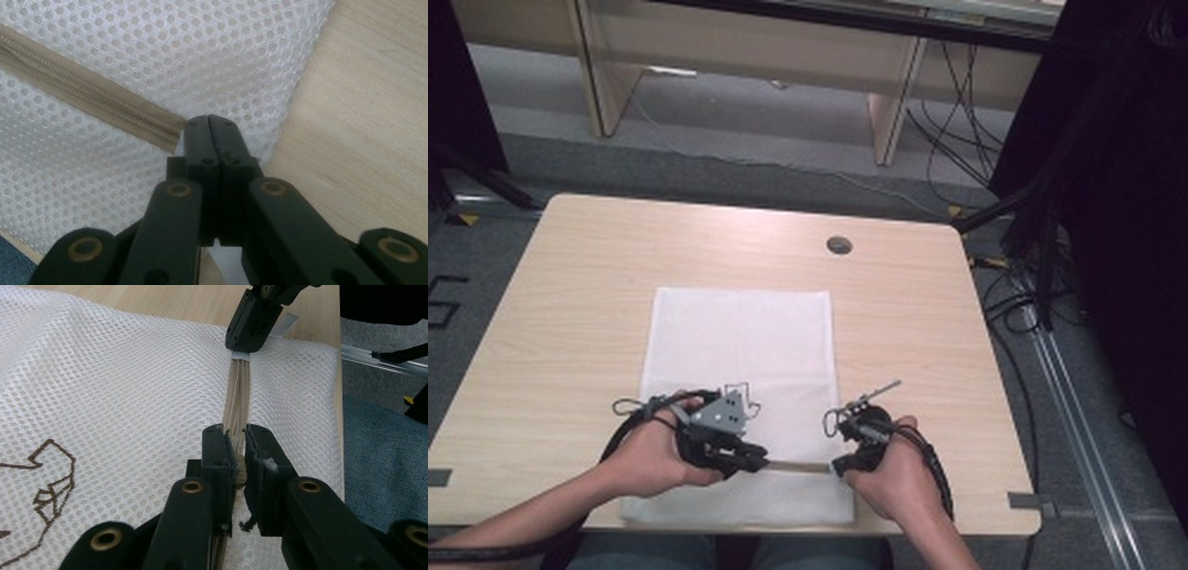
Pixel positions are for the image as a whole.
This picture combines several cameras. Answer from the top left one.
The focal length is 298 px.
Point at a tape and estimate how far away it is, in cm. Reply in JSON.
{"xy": [62, 78], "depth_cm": 11.8}
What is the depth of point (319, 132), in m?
0.110
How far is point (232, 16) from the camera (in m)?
0.111
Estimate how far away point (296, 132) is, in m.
0.111
